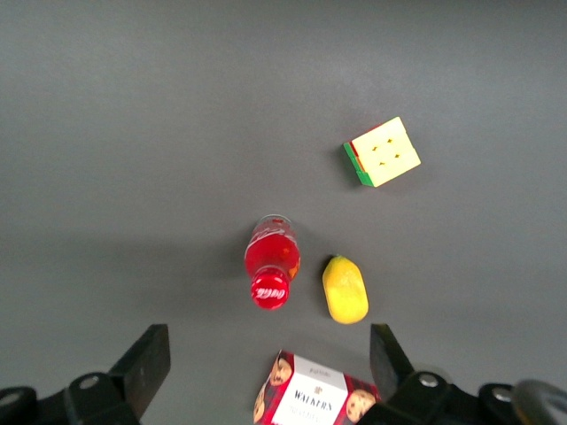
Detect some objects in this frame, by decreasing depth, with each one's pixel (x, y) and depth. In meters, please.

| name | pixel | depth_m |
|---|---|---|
| red cookie box | [297, 390] | 0.419 |
| yellow mango | [344, 285] | 0.395 |
| yellow puzzle cube | [386, 151] | 0.364 |
| red bottle | [272, 259] | 0.286 |

